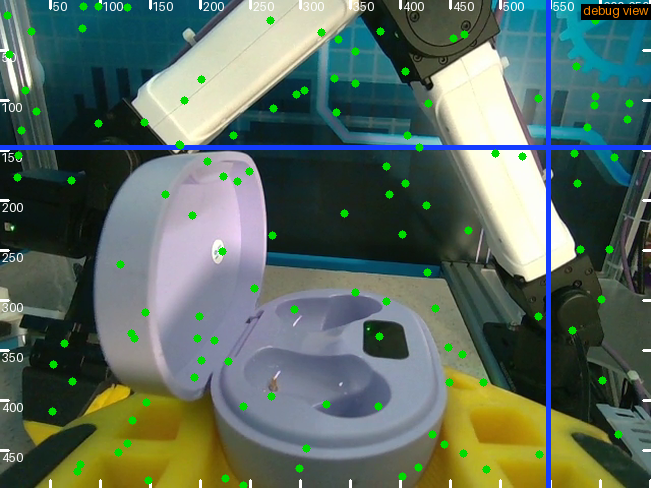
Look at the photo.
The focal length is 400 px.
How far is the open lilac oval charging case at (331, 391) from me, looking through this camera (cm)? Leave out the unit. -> 6.6
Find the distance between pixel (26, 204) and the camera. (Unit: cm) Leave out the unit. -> 31.3
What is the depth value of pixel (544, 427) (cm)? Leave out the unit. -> 6.1
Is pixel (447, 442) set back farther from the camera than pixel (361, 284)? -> No
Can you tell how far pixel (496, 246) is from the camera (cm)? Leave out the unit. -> 34.8
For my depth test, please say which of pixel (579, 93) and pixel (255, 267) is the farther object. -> pixel (579, 93)
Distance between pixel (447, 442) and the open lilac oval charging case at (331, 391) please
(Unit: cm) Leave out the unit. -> 1.9
